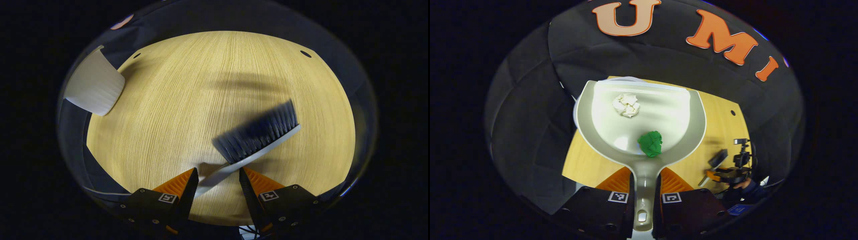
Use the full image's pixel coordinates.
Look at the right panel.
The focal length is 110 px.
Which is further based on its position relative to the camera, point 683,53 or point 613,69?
point 613,69

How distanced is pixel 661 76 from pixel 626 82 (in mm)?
443

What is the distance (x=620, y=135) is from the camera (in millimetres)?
158

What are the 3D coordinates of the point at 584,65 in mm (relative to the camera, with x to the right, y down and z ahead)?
(-346, -380, 477)

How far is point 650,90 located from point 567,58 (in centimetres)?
63.7

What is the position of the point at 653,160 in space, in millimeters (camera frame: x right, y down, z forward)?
(12, 58, 131)

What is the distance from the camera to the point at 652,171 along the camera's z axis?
0.111 m

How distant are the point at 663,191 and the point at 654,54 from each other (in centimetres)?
54.2

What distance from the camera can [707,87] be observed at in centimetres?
53.7

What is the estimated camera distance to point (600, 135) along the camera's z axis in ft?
0.497

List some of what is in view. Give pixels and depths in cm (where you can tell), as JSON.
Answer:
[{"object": "broom", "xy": [718, 157]}, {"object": "white paper ball", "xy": [626, 104], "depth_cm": 16.5}, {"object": "grey dustpan", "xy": [684, 133], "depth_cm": 16.5}, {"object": "green paper ball", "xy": [650, 143]}, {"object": "white bin", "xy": [577, 113], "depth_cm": 12.2}]

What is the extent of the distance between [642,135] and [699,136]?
0.278ft

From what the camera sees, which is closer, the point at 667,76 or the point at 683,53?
the point at 683,53

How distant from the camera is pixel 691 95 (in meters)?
0.180

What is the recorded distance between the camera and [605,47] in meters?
0.367

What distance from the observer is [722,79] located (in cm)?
44.3

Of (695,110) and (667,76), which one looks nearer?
(695,110)

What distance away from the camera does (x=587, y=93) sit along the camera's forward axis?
15.2cm
